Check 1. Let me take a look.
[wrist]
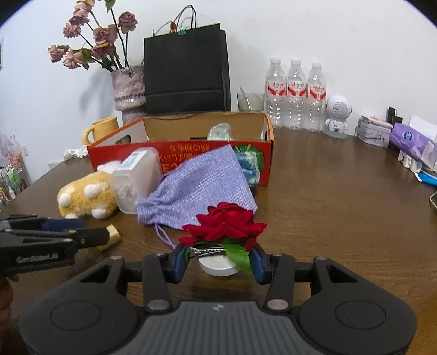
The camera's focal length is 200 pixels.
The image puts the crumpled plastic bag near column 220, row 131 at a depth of 34.9 centimeters.
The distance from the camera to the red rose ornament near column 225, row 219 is 12.3 centimeters.
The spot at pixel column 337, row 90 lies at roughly 51.5 centimeters from the camera.
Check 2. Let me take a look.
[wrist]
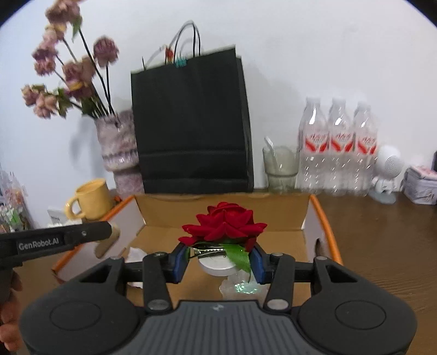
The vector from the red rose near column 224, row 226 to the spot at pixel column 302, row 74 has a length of 43.6 centimeters.
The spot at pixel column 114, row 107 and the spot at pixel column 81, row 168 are 33.4 centimeters apart.
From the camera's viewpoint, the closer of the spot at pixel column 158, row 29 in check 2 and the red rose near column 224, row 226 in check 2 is the red rose near column 224, row 226 in check 2.
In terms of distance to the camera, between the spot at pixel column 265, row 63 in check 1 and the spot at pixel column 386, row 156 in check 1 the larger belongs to the spot at pixel column 265, row 63 in check 1.
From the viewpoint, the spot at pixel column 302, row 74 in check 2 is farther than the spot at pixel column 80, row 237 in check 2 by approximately 25.6 centimeters.
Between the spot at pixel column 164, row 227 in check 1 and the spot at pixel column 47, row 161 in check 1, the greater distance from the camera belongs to the spot at pixel column 47, row 161 in check 1.
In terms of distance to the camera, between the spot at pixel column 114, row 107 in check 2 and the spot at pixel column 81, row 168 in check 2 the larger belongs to the spot at pixel column 81, row 168 in check 2.
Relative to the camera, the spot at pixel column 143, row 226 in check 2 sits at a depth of 39.9 centimeters.
